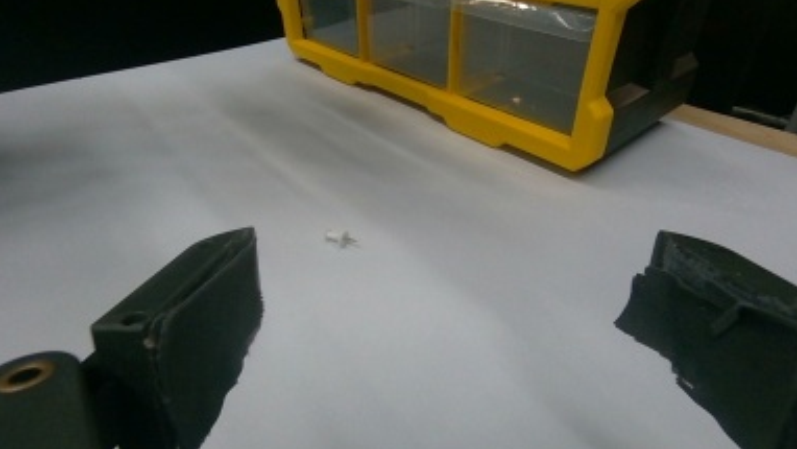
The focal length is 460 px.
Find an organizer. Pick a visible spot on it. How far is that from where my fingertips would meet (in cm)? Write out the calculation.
Where the fingertips would meet: pixel (439, 253), depth ≈ 11.2 cm
Organizer: pixel (547, 63), depth ≈ 30.1 cm
Forward = object depth − fingertip depth = 30.1 − 11.2 = 18.9 cm
Right of the fingertips ≈ 8.7 cm
Down from the fingertips ≈ -11.5 cm
Straight-line distance = √(forward² + right² + down²) = √(18.9² + 8.7² + (-11.5)²) = 23.8 cm
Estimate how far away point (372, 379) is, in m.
0.193
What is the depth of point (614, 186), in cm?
30.6
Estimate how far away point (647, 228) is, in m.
0.269
